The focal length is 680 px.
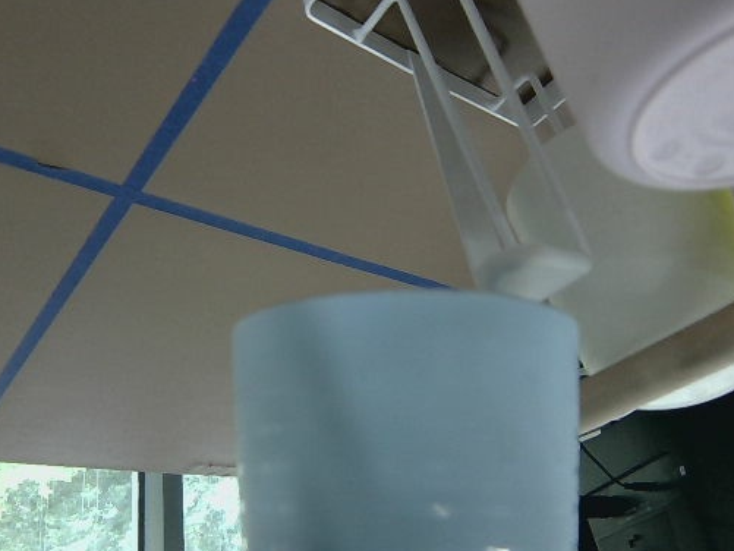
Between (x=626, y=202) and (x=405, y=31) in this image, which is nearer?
(x=626, y=202)

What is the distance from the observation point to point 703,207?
0.21 m

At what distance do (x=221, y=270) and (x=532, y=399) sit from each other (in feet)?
1.06

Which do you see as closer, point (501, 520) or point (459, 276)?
point (501, 520)

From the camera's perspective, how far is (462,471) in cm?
9.0

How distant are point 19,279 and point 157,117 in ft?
0.49

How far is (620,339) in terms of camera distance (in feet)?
0.65

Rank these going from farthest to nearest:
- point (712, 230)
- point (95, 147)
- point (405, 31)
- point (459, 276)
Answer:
1. point (459, 276)
2. point (95, 147)
3. point (405, 31)
4. point (712, 230)

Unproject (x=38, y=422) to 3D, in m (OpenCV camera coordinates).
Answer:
(-0.267, 0.120, 0.540)

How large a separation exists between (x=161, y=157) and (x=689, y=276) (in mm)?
230

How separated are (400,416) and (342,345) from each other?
1.3 centimetres

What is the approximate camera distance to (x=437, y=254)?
42.9cm

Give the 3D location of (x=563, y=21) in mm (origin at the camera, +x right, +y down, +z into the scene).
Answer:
(34, -44, 120)

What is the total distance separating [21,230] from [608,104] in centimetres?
31.6

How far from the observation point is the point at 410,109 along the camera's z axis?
0.32 m

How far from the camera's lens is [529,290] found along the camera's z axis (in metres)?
0.15

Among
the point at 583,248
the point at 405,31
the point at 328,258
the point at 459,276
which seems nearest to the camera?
the point at 583,248

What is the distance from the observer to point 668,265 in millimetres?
201

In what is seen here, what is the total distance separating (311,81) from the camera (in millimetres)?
295

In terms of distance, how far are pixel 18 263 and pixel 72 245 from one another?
0.112ft

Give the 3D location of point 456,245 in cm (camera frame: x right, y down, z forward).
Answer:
(5.5, -1.9, 42.3)

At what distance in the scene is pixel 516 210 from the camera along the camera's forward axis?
0.809 ft
